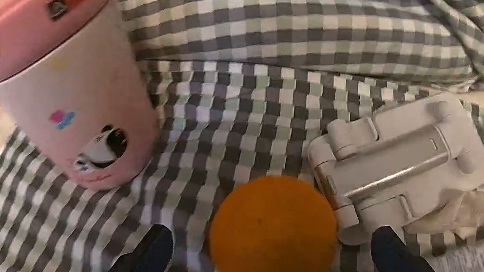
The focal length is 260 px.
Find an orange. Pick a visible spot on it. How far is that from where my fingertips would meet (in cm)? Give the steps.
Where the fingertips would meet: at (269, 223), depth ~ 13.1 cm
Orange: at (274, 237), depth ~ 9.3 cm
Forward = object depth - fingertip depth = 9.3 - 13.1 = -3.8 cm
Right of the fingertips ~ 0.2 cm
Down from the fingertips ~ -0.5 cm
Total distance = sqrt(forward**2 + right**2 + down**2) = sqrt((-3.8)**2 + 0.2**2 + (-0.5)**2) = 3.8 cm
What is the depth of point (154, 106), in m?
0.180
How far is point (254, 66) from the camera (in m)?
0.176
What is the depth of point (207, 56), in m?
0.170
